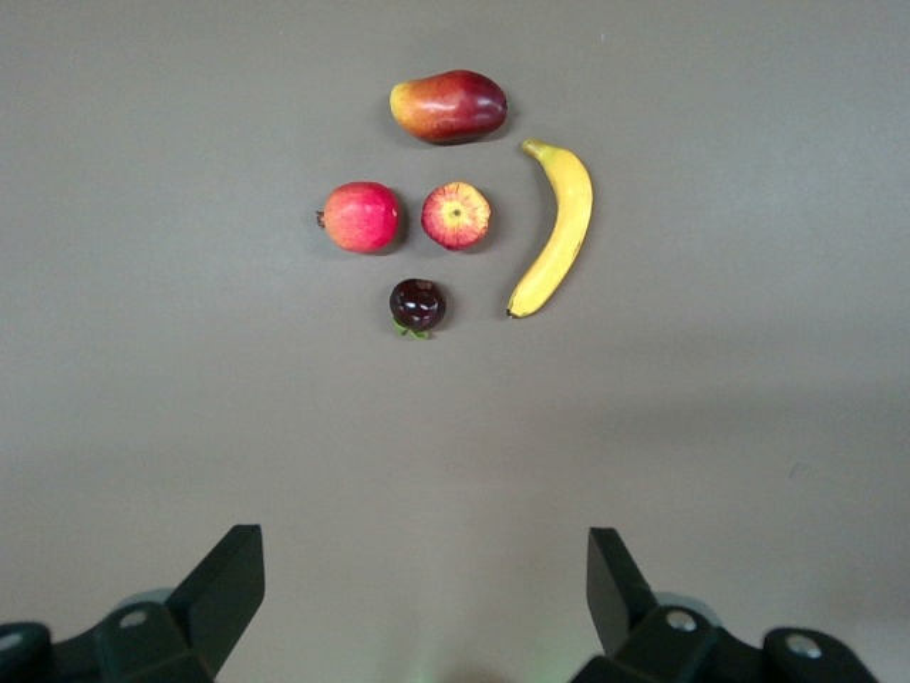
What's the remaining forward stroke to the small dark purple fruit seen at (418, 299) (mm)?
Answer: 427 millimetres
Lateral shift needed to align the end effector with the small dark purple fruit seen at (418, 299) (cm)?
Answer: 3.4 centimetres to the left
